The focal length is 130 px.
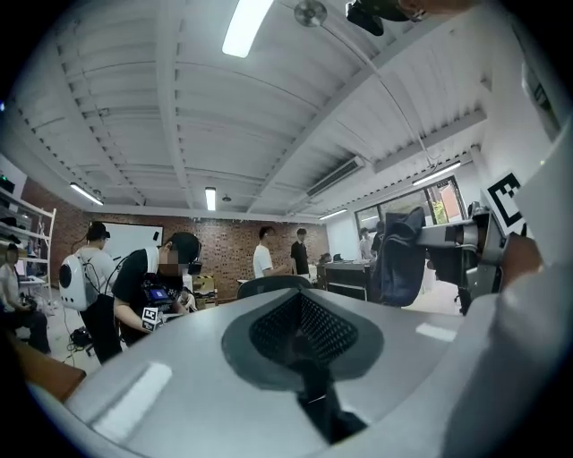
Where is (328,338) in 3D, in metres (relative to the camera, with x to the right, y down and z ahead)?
(0.025, 0.073, 0.069)

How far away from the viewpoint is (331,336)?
67 millimetres

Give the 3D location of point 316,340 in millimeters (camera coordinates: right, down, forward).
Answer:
(20, 83, 79)

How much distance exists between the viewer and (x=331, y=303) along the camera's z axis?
8.0 centimetres

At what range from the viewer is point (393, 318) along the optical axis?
54 millimetres

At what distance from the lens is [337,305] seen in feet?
0.25

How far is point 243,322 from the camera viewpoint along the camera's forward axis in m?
0.06

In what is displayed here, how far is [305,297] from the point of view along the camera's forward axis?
94 mm

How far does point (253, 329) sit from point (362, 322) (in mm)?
57

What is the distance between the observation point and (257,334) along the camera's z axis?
61 millimetres

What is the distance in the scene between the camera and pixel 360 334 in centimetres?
4.8

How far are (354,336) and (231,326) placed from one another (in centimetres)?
6.2

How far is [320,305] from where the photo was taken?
0.263 ft

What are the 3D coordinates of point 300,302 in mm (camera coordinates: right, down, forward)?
(9, 61, 96)
